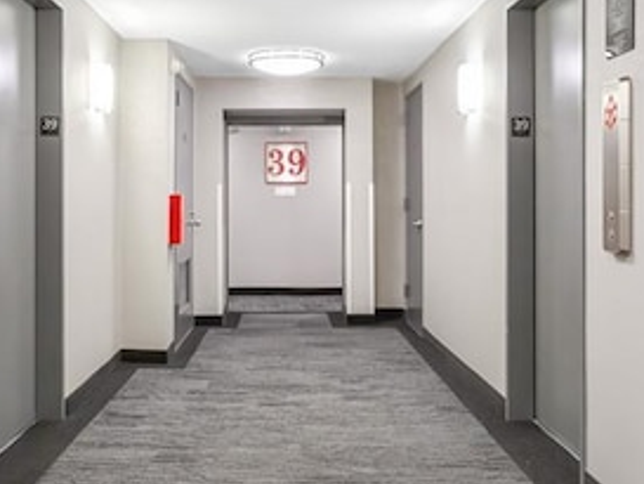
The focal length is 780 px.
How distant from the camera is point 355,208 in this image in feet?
27.4

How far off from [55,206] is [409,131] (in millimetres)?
4725

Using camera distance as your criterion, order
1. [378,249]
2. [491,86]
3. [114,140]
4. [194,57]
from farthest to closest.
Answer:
[378,249] → [194,57] → [114,140] → [491,86]

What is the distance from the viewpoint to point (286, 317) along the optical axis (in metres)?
9.22

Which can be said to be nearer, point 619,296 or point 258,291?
point 619,296

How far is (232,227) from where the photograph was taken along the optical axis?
11375 mm

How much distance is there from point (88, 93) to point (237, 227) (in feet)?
20.9

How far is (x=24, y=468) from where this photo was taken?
3787 mm

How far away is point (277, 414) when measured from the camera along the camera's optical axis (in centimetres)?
490

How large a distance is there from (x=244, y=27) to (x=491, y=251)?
246 centimetres

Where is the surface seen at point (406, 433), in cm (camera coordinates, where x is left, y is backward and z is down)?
(-47, -451, 107)

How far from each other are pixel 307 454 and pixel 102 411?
4.97 feet

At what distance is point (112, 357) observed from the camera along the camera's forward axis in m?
5.92

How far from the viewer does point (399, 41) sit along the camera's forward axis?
252 inches

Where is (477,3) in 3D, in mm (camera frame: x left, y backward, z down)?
(-1028, -5165, -1591)

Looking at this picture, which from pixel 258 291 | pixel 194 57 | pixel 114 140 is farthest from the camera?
pixel 258 291

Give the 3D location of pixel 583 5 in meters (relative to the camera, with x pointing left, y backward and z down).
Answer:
(-1.15, -3.46, -1.05)

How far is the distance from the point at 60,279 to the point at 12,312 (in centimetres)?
42

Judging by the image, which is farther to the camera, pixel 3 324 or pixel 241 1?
pixel 241 1

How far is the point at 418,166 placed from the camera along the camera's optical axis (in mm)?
7690

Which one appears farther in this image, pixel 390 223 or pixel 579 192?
pixel 390 223

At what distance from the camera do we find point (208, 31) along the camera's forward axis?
5928 mm

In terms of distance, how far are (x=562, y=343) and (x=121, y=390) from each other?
2.95 m
